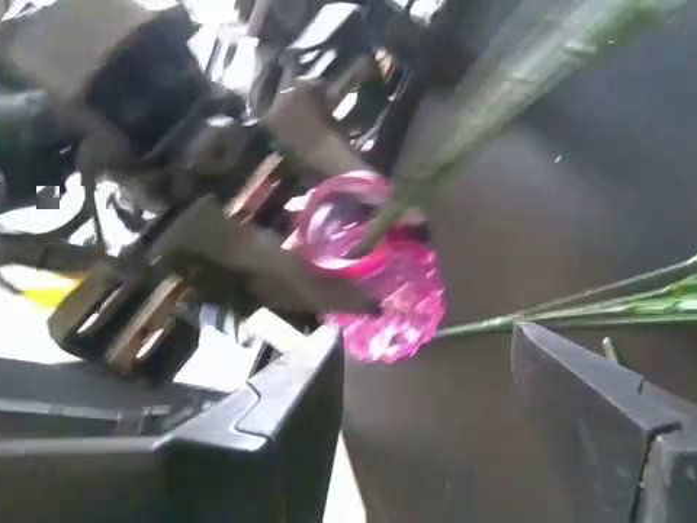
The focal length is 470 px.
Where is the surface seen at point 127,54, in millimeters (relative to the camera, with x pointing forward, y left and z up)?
(166, 74, 70)

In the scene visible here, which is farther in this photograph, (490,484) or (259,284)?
(490,484)

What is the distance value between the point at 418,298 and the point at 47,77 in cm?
15.1

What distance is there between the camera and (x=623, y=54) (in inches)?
11.23

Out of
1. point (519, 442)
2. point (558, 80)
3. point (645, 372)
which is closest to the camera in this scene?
point (645, 372)

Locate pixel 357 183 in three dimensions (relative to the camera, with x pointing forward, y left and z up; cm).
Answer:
(18.0, -0.4, 3.0)

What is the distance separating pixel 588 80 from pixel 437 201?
166 millimetres

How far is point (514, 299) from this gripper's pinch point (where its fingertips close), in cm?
23.1

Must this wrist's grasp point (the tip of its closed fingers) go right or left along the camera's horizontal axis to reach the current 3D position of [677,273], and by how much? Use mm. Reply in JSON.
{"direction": "right", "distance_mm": 146}

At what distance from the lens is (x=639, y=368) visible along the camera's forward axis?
22.8cm

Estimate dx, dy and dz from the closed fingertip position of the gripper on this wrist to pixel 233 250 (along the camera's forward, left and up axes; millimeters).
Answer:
(71, 63, 23)

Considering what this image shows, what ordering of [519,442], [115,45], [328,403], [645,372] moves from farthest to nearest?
[519,442]
[645,372]
[115,45]
[328,403]

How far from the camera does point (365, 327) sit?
0.190m

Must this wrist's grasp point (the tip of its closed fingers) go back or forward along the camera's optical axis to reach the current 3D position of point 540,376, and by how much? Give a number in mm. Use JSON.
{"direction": "back", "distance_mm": 21}

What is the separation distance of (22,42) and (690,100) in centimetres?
30.5

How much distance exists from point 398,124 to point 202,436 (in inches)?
20.18

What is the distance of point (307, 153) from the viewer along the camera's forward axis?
19.1cm

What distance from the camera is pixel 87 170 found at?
0.226 meters

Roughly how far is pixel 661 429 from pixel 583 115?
29.9cm

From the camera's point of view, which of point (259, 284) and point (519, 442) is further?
point (519, 442)

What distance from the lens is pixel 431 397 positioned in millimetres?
372

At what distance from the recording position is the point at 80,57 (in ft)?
0.542

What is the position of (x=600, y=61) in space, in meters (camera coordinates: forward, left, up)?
(0.301, -0.170, 0.135)

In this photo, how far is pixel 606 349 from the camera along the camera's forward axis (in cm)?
24.8

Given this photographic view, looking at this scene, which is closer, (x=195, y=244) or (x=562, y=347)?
(x=562, y=347)

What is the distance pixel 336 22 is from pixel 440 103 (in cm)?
28.5

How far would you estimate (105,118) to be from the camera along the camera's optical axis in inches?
6.94
